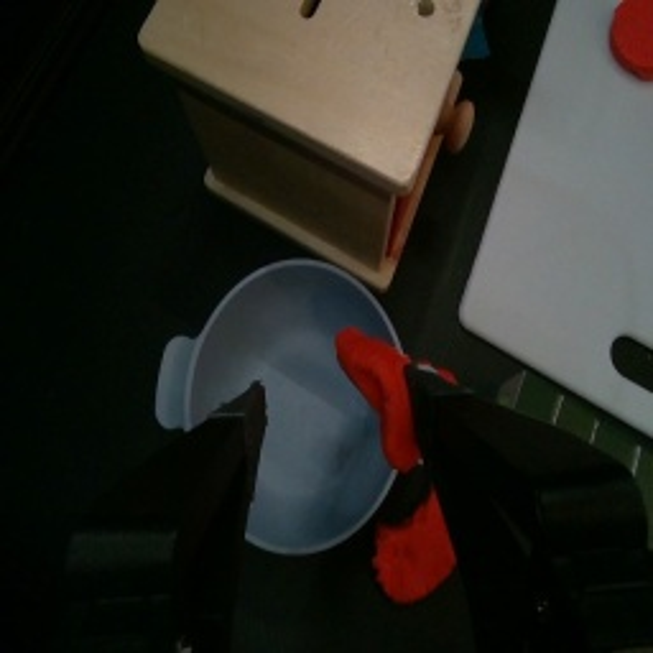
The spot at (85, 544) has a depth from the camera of 2.7 inches.
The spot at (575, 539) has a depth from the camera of 2.8 inches.
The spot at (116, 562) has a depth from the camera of 2.7 inches.
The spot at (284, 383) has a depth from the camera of 10.2 inches.
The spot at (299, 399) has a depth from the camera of 10.2 inches.
